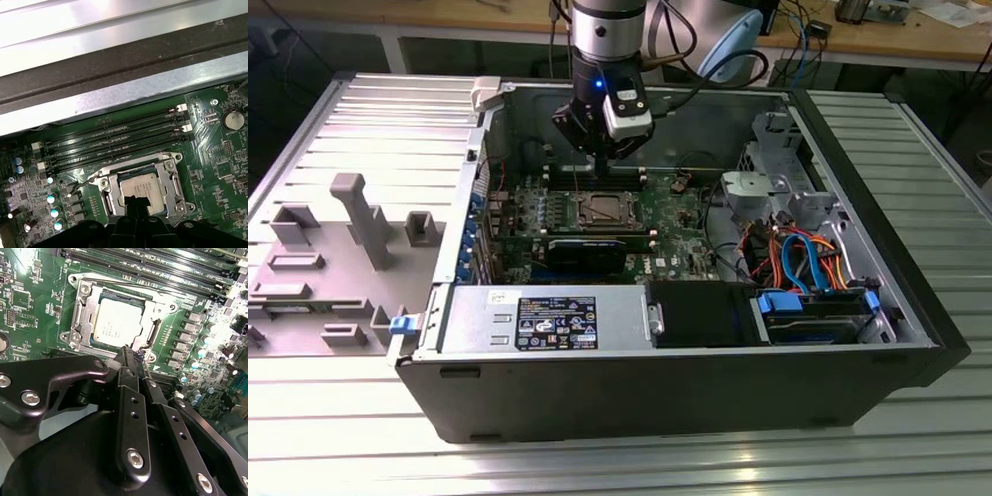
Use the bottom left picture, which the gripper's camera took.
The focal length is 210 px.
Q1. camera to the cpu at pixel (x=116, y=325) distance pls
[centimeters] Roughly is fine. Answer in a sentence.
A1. The cpu at pixel (x=116, y=325) sits 19 cm from the camera.

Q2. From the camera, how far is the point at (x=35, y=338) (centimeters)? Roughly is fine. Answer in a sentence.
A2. The point at (x=35, y=338) has a depth from the camera of 20 cm.

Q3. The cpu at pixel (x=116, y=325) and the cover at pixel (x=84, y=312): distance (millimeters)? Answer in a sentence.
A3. The distance from the cpu at pixel (x=116, y=325) to the cover at pixel (x=84, y=312) is 33 mm.

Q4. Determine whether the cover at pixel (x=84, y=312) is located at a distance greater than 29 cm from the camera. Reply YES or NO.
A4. NO

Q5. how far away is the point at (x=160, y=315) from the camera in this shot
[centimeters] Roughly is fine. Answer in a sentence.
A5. Along the camera's viewing axis, the point at (x=160, y=315) is 19 cm out.

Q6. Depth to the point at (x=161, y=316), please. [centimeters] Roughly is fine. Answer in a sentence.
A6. The estimated depth of the point at (x=161, y=316) from the camera is 19 cm.

